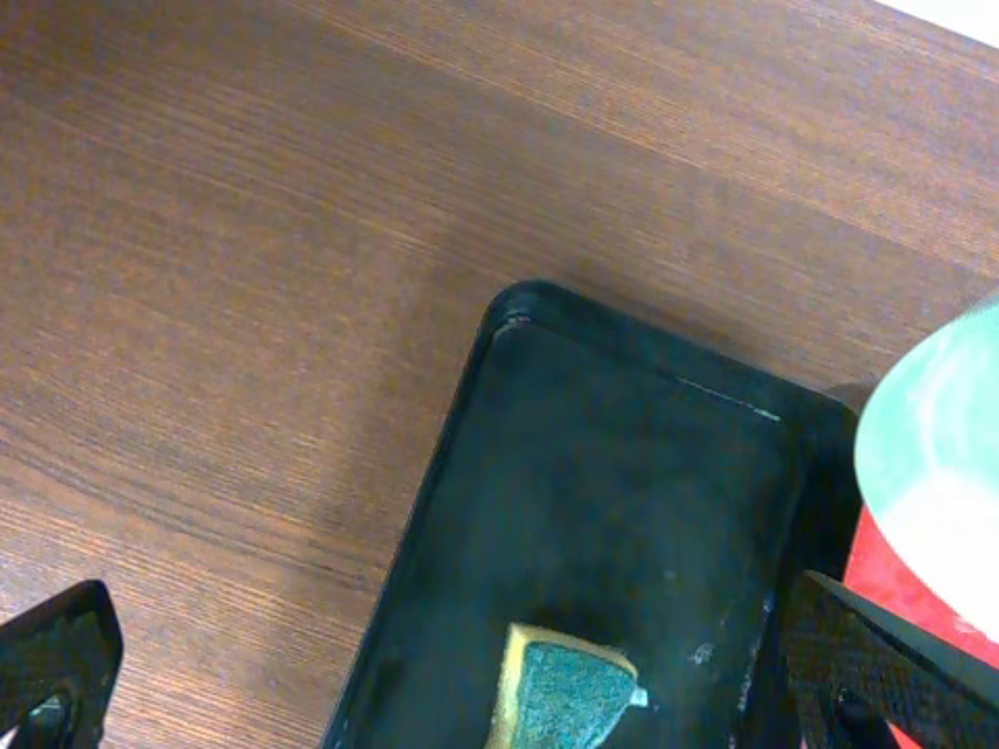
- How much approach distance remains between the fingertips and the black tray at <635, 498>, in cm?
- Around 19.9 cm
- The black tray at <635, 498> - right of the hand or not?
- Yep
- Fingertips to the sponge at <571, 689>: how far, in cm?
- Around 21.7 cm
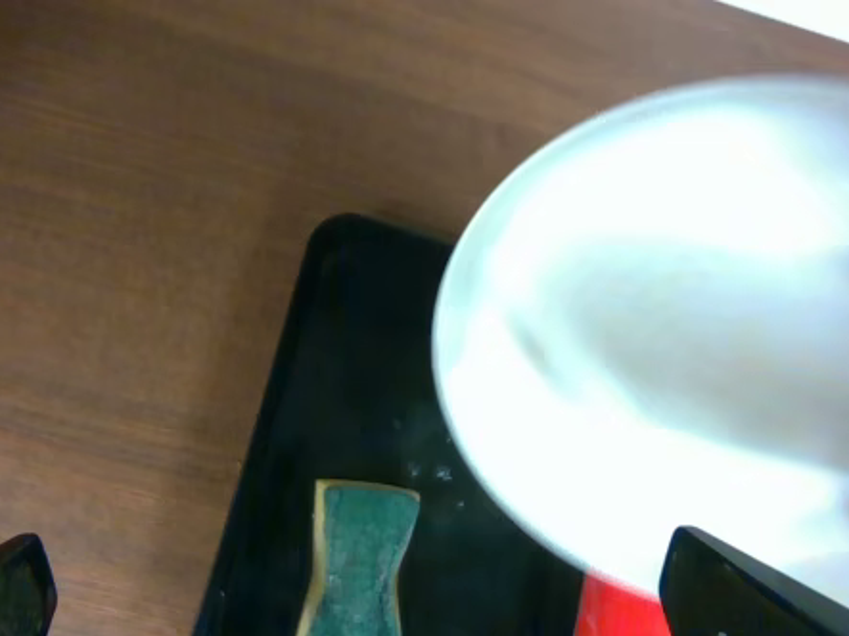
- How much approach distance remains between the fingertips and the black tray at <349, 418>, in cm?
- Around 23.2 cm
